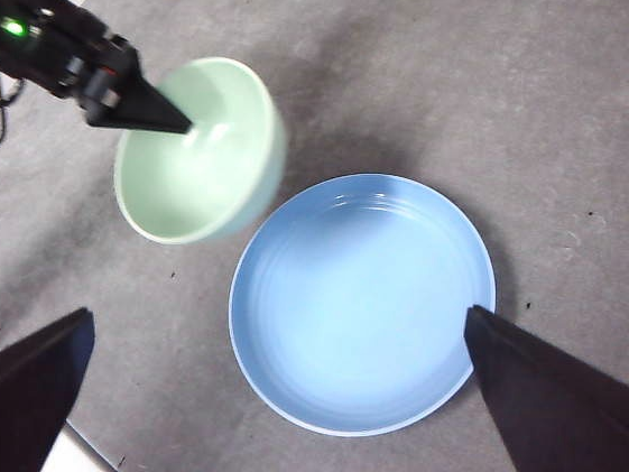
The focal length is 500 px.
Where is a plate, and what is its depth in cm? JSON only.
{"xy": [360, 303], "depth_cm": 38.4}
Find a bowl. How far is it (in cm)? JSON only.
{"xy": [197, 158], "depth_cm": 42.5}
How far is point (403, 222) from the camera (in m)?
0.405
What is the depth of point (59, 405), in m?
0.108
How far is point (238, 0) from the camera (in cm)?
64.9
